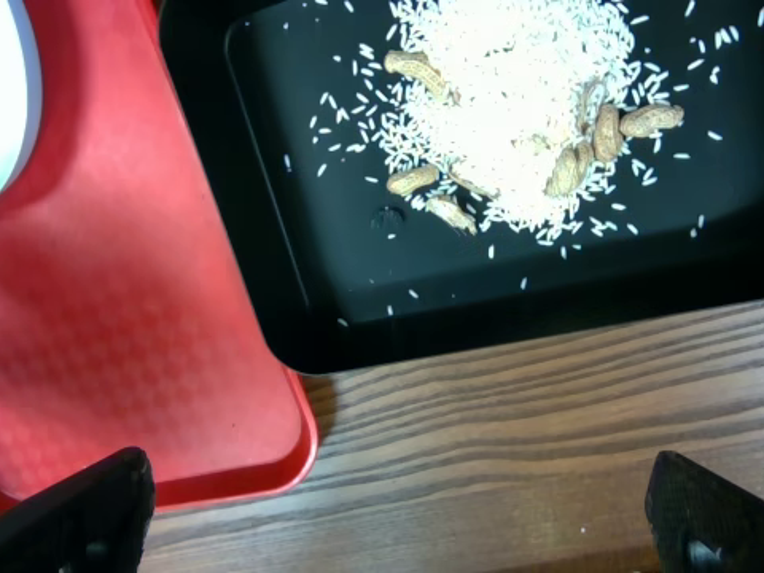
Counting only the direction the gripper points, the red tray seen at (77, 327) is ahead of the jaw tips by 20.9 cm.
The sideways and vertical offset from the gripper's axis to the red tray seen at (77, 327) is 20.4 cm to the left and 8.7 cm down.
